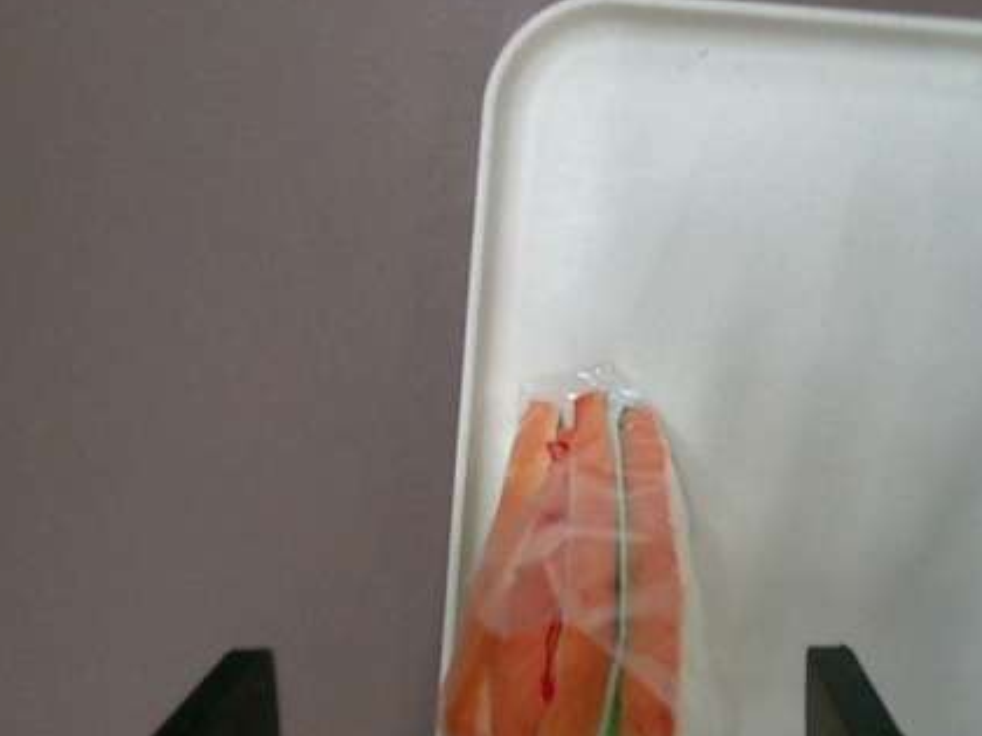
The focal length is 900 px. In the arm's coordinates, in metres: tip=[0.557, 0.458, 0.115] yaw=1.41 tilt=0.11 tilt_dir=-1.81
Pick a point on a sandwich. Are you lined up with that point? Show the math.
Sandwich: at (578, 618)
Where the gripper would land: (597, 532)
Error right in the image ≈ -0.003 m
Error up in the image ≈ -0.015 m
Image right, in the arm's axes = (cos(yaw), sin(yaw)) = (cos(1.41), sin(1.41)) = (0.160, 0.987)
Image up, in the arm's axes = (-sin(yaw), cos(yaw)) = (-0.987, 0.160)
Move = error right × image right + error up × image up = -0.003 × (0.160, 0.987) + (-0.015) × (-0.987, 0.160) = (0.014, -0.005) m
Goal = tip + move = (0.557, 0.458) + (0.014, -0.005) = (0.571, 0.453) m
Distance to move = √(0.014² + (-0.005)²) = 0.015 m
Lined up (within 0.02 m)? 0.015 < 0.02, so yes
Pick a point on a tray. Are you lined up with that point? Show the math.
Tray: at (945, 372)
Where the gripper would land: (597, 532)
Error right in the image ≈ 0.094 m
Error up in the image ≈ 0.031 m
Image right, in the arm's axes = (cos(yaw), sin(yaw)) = (cos(1.41), sin(1.41)) = (0.160, 0.987)
Image up, in the arm's axes = (-sin(yaw), cos(yaw)) = (-0.987, 0.160)
Move = error right × image right + error up × image up = 0.094 × (0.160, 0.987) + 0.031 × (-0.987, 0.160) = (-0.016, 0.098) m
Goal = tip + move = (0.557, 0.458) + (-0.016, 0.098) = (0.541, 0.556) m
Distance to move = √((-0.016)² + 0.098²) = 0.099 m
Lined up (within 0.02 m)? 0.099 ≥ 0.02, so no
